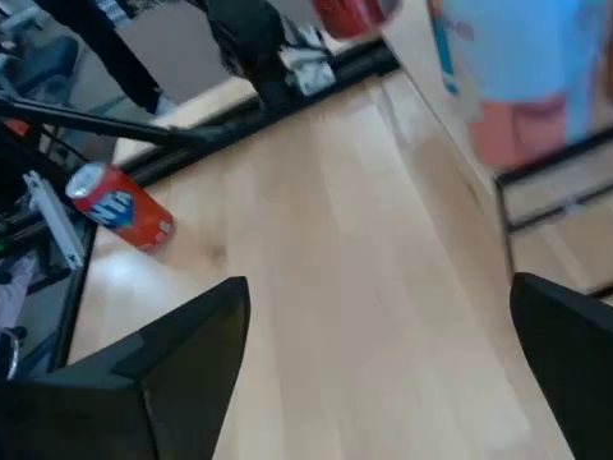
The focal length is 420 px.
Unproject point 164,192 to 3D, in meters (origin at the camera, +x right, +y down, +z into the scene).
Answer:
(-0.216, -0.058, 0.656)

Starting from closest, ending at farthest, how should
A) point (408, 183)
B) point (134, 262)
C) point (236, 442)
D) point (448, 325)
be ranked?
point (448, 325)
point (236, 442)
point (408, 183)
point (134, 262)

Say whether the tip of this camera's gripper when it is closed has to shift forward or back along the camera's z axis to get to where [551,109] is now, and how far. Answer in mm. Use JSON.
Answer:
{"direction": "forward", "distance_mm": 77}

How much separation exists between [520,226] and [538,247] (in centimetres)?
15.7

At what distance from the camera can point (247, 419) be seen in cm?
37.9

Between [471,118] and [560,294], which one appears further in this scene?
[471,118]

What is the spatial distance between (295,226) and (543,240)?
0.856ft

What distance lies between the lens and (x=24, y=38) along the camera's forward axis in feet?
10.66

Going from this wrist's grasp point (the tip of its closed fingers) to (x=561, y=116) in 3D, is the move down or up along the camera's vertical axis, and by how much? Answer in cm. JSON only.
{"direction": "up", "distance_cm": 7.3}

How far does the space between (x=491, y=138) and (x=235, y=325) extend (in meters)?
0.17

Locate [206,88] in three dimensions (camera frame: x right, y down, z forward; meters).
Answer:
(-0.453, -0.646, 1.940)

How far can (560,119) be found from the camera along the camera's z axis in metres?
0.19

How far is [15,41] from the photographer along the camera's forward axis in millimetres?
3290

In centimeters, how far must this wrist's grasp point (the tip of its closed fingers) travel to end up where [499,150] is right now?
14.6

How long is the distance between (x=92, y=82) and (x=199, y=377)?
11.273 ft

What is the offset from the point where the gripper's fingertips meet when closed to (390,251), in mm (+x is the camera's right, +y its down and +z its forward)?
(65, 3, 303)

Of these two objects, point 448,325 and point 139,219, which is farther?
point 139,219

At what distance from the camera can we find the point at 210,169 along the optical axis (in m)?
0.64

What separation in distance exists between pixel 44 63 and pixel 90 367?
3.06m

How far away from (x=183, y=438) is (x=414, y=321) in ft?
1.02

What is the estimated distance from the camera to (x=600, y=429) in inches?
2.83

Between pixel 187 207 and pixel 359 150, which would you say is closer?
pixel 359 150

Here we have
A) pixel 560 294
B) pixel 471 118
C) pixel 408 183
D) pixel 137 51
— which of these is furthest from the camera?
pixel 137 51

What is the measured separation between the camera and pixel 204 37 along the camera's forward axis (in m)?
1.76

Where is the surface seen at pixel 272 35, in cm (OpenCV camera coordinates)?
(-4.3, -25.1, 54.0)

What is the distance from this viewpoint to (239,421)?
381 millimetres

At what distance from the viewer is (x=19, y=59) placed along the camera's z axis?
2.75 metres
